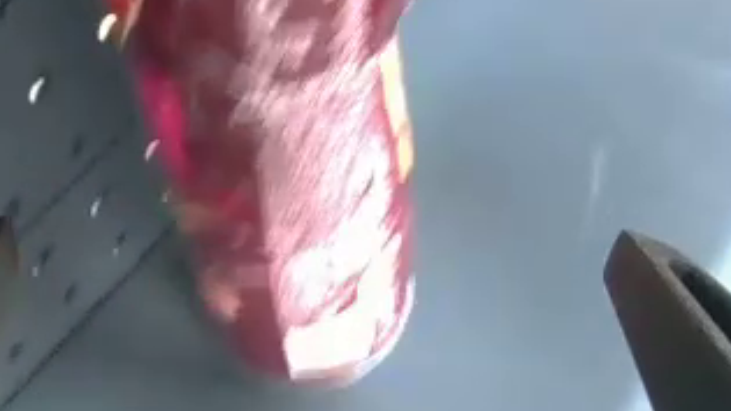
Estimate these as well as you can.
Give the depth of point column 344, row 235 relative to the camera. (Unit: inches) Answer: 6.6 inches or so.
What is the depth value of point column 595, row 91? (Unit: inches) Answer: 12.1 inches.
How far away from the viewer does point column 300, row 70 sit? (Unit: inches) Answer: Approximately 5.0 inches.
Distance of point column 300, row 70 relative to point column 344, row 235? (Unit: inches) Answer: It comes to 1.9 inches.
